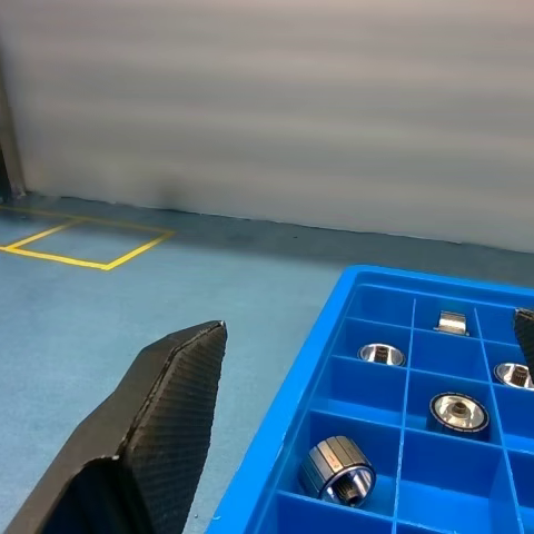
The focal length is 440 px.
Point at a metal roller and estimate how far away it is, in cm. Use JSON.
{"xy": [336, 473], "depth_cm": 19.9}
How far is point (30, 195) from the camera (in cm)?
74.0
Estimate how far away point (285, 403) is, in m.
0.203
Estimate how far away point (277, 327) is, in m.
0.389
